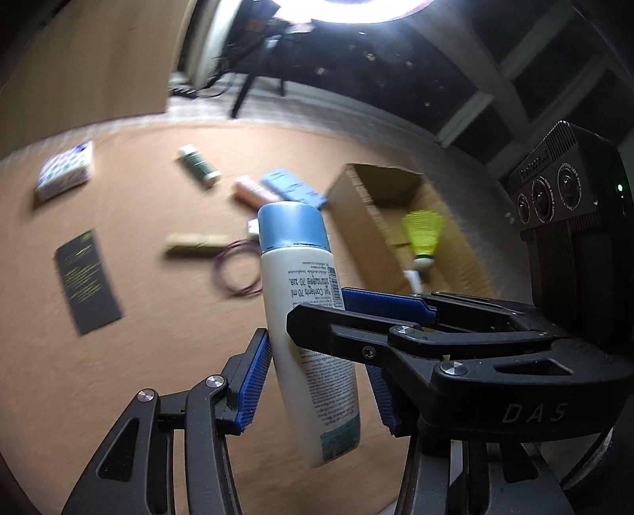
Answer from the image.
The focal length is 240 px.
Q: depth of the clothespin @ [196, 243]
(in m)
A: 0.192
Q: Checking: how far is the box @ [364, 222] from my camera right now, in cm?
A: 24.5
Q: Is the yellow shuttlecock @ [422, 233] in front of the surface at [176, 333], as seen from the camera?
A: no
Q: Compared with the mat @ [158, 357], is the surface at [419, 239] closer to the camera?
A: no
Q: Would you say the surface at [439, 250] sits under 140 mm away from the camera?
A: no
